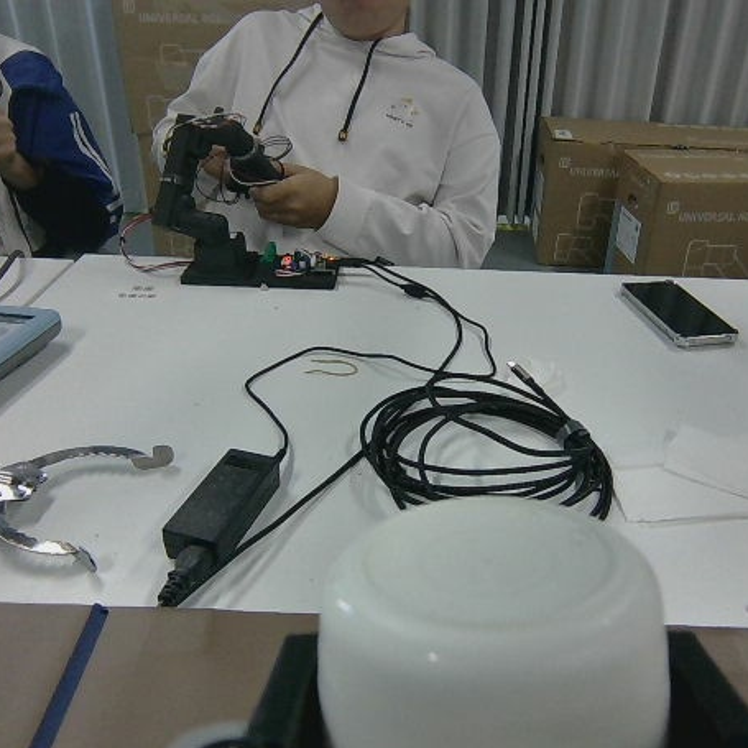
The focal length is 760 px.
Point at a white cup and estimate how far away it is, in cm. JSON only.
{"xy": [495, 653], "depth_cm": 10.4}
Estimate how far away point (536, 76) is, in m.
2.94
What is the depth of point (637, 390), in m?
0.79
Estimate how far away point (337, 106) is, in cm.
124.5
